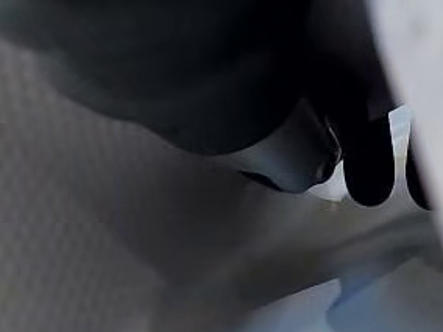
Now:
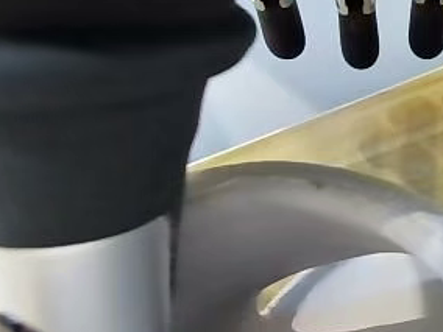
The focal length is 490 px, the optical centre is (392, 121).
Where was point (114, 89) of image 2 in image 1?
on the gripper
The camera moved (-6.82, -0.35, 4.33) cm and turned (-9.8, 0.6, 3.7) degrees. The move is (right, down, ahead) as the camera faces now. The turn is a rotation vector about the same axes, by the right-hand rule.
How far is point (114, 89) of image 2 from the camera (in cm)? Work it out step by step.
Match in image 1: it moves with the camera, so can't triangulate
Estimated depth ≈ 5.3 cm
